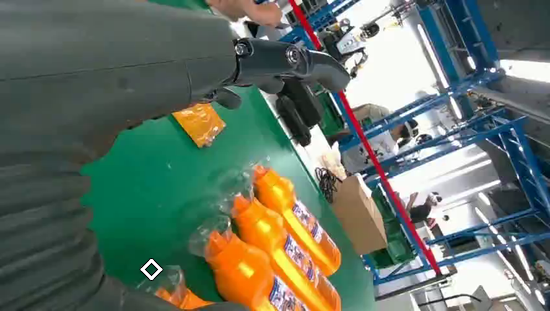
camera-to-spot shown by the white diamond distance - 0.280 m.
